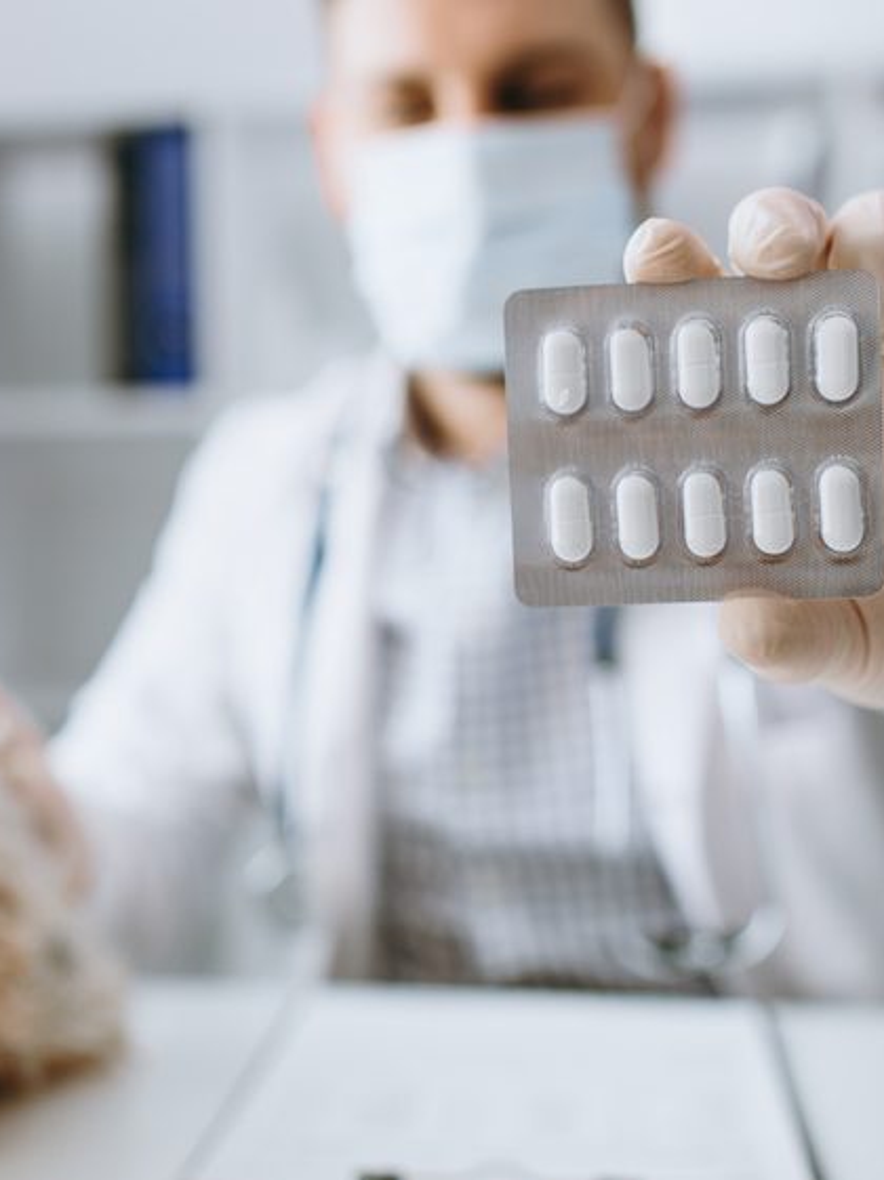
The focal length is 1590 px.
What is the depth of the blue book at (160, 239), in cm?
227.0
